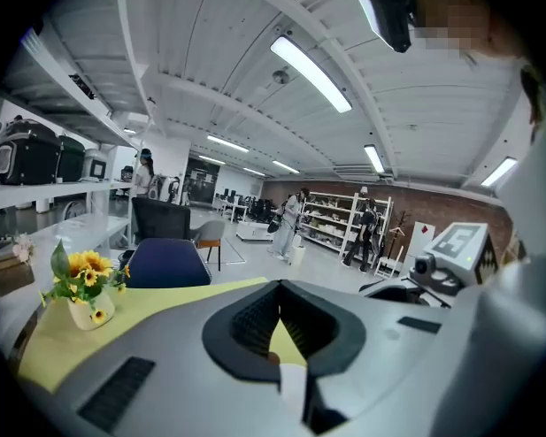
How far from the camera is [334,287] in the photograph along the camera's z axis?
2.013 metres

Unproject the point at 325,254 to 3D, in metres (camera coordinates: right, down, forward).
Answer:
(1.490, 1.034, 3.618)

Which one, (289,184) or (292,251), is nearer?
(292,251)

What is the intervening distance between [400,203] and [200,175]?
6.686 metres

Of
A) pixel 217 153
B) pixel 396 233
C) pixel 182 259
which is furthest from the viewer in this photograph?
pixel 217 153

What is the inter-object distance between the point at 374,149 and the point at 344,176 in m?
2.082

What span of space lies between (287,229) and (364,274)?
2.111 m

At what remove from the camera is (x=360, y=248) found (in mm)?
3260

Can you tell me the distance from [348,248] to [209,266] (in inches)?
140.26

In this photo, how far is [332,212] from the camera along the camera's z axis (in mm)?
4285

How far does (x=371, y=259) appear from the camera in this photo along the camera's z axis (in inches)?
116.02

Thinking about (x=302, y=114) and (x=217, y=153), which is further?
(x=217, y=153)

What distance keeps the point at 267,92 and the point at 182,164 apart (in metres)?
4.021

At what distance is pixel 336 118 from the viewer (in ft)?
6.225

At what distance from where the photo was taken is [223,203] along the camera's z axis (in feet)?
15.833

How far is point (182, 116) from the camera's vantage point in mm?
2567

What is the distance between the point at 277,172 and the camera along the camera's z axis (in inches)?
212.32

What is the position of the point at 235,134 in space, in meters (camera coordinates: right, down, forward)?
(-1.088, -2.424, 3.432)

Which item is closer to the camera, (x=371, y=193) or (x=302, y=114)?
(x=302, y=114)

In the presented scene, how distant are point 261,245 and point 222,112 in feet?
10.769

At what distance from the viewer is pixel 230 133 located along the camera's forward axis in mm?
3367

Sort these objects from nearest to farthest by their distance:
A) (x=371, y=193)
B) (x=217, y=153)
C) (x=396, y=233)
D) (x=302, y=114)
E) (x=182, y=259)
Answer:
(x=182, y=259)
(x=302, y=114)
(x=396, y=233)
(x=371, y=193)
(x=217, y=153)

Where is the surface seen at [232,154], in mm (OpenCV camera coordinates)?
(-1602, -2510, 4823)
